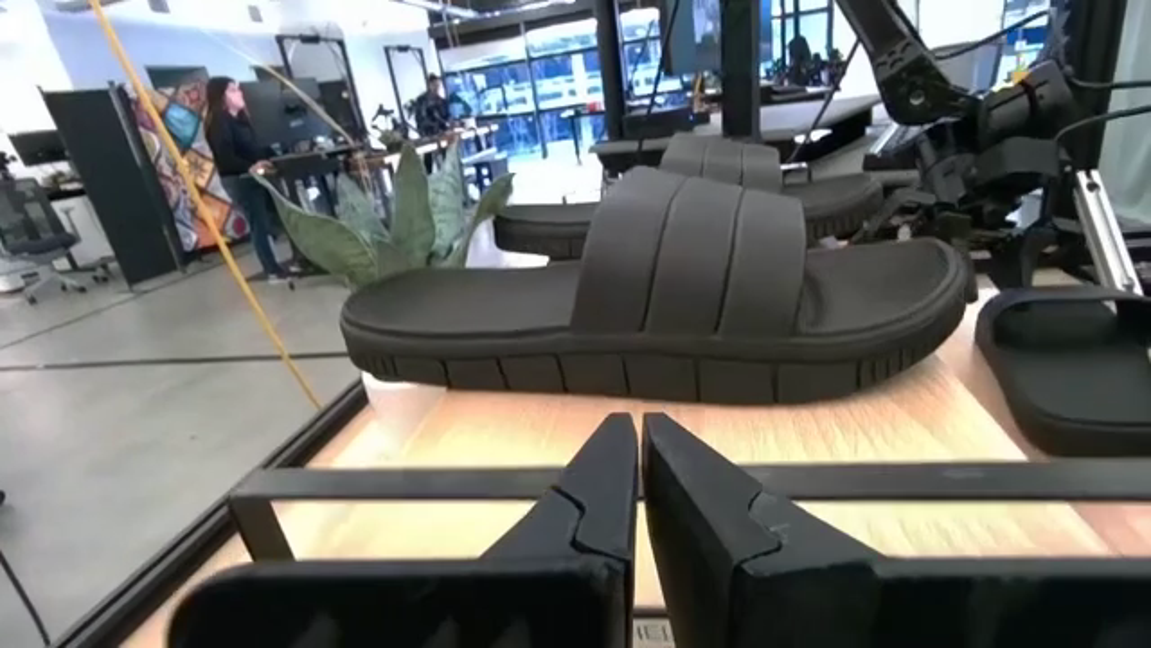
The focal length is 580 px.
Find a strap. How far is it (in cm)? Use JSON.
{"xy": [696, 242], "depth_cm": 19.5}
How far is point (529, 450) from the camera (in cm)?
20.0
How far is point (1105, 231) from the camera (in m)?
0.584
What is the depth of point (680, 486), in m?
0.078
